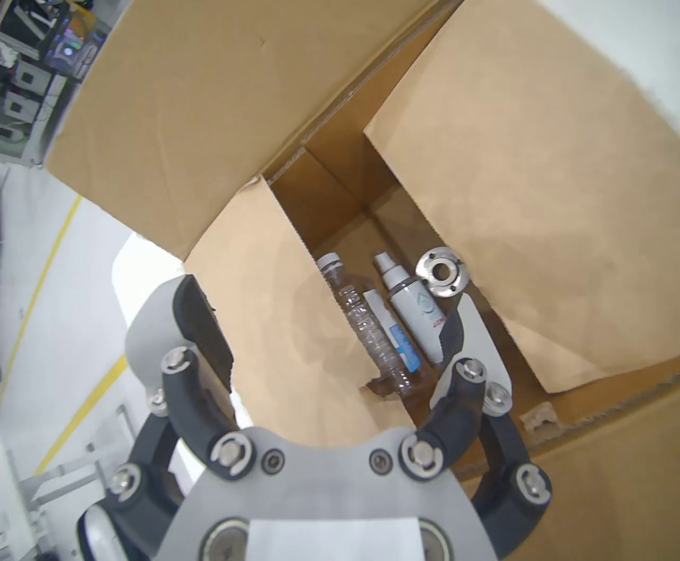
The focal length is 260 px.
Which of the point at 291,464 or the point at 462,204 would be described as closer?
the point at 291,464

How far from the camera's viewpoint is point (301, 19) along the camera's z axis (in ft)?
0.46

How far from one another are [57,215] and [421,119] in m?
3.23

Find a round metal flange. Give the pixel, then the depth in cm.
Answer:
(441, 271), 27.8 cm

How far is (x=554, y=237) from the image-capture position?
13.5 centimetres

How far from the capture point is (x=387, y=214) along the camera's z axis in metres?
0.31

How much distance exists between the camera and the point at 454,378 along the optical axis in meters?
0.08

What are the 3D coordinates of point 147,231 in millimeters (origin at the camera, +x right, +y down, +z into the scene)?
(-157, -44, 212)

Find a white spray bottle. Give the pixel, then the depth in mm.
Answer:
(410, 309), 266 mm

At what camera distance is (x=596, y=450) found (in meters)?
0.10

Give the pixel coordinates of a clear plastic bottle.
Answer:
(373, 329)

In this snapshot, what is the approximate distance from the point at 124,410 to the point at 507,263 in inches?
89.75

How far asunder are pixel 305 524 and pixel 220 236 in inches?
7.76

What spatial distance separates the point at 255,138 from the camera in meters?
0.18

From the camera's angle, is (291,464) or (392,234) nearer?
(291,464)

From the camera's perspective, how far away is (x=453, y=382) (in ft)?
0.25

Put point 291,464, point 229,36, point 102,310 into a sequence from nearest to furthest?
point 291,464 < point 229,36 < point 102,310

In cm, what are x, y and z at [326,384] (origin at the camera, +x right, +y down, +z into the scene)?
(-0.3, 6.5, 16.1)

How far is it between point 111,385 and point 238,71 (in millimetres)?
2308

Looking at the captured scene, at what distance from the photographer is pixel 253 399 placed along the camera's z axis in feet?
0.64
